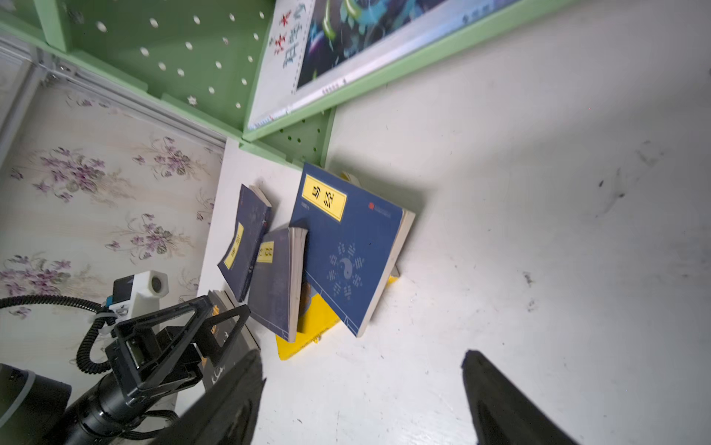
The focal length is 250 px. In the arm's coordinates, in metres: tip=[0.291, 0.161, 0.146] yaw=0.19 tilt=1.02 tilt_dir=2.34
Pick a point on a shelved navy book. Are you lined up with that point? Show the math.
Shelved navy book: pixel (356, 226)
Where the gripper would land if it went straight down: (479, 335)
Error right in the picture: about -0.101 m
Error up in the picture: about 0.099 m
Picture right, in the arm's axes = (cos(yaw), sin(yaw)) = (cos(0.19), sin(0.19)) = (0.982, 0.189)
Picture up, in the arm's axes = (-sin(yaw), cos(yaw)) = (-0.189, 0.982)
Move = error right * picture right + error up * picture up = -0.101 * (0.982, 0.189) + 0.099 * (-0.189, 0.982) = (-0.118, 0.078) m
Goal = tip + move = (0.291, 0.161) + (-0.118, 0.078) = (0.173, 0.239) m
Distance to move = sqrt((-0.118)^2 + 0.078^2) = 0.141 m
Lined up (within 0.02 m)? 0.141 >= 0.02, so no
